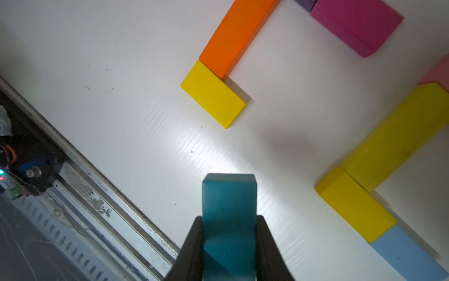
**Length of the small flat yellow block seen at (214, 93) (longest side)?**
6.1 centimetres

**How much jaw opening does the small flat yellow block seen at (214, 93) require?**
3.0 centimetres

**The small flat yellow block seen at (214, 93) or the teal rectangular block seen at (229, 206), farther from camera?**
The small flat yellow block

